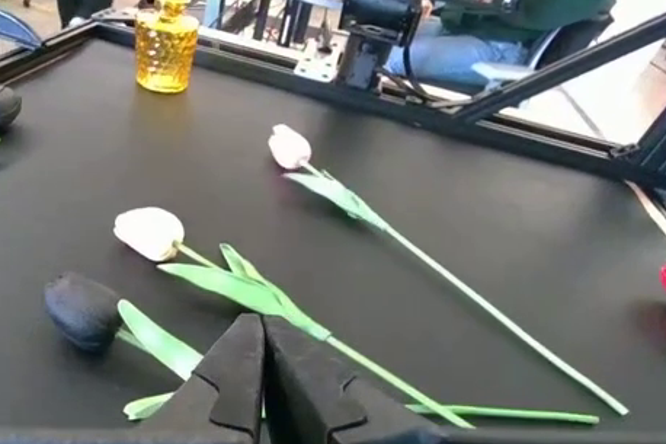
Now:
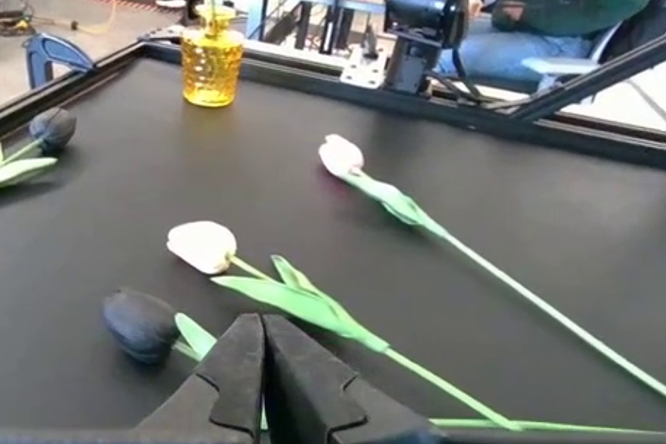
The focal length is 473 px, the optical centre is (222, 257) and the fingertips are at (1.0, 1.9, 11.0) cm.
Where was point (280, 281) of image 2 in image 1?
[227, 269]
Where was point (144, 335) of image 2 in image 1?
[87, 323]
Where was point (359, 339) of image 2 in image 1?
[303, 328]
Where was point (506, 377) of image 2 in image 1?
[440, 365]
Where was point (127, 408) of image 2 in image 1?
[67, 397]
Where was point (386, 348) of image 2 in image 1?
[328, 336]
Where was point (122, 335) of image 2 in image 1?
[64, 322]
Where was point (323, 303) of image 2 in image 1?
[269, 292]
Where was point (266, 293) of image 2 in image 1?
[213, 281]
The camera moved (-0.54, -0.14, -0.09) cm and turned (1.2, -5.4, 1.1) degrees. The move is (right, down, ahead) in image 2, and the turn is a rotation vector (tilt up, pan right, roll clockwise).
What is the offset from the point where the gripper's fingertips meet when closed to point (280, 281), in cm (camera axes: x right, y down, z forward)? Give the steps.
In image 1: (227, 269)
Lens distortion: small
With the camera's turn undone = (227, 269) rotated by (-1.2, 5.4, -1.1) degrees = (272, 278)
Disparity in x = 272 − 280 = -8 px, too small to triangulate
Estimated depth ≈ 32.8 cm
Right of the camera = (x − centre x) × depth ÷ focal length = (280 − 222) × 32.8 ÷ 473 = 4.0 cm
Down from the camera = (y − centre y) × depth ÷ focal length = (281 − 257) × 32.8 ÷ 473 = 1.7 cm
Offset = (right, down, depth) − fingertips = (4.0, 1.7, 32.8) − (1.0, 1.9, 11.0) = (3.0, -0.2, 21.8) cm
Would closing now pinch that exact spot? no
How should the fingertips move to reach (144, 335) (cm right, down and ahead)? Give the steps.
In image 1: (87, 323)
Lens distortion: small
With the camera's turn undone = (87, 323) rotated by (-1.2, 5.4, -1.1) degrees = (135, 334)
Disparity in x = 135 − 144 = -9 px, too small to triangulate
Estimated depth ≈ 24.8 cm
Right of the camera = (x − centre x) × depth ÷ focal length = (144 − 222) × 24.8 ÷ 473 = -4.1 cm
Down from the camera = (y − centre y) × depth ÷ focal length = (335 − 257) × 24.8 ÷ 473 = 4.1 cm
Offset = (right, down, depth) − fingertips = (-4.1, 4.1, 24.8) − (1.0, 1.9, 11.0) = (-5.1, 2.2, 13.8) cm
Would closing now pinch that exact spot? no
